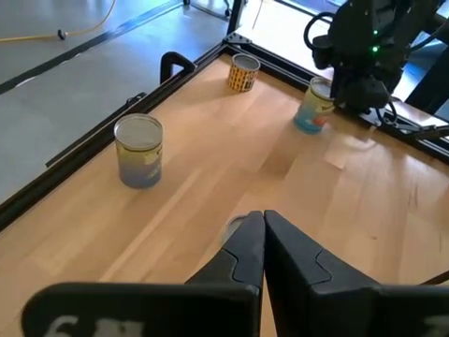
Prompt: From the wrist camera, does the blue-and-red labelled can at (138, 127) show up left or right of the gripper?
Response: I'm going with left.

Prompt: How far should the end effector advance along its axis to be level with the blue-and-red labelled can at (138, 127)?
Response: Around 13.1 inches forward.

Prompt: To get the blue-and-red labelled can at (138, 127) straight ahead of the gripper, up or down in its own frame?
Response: You'd move down.

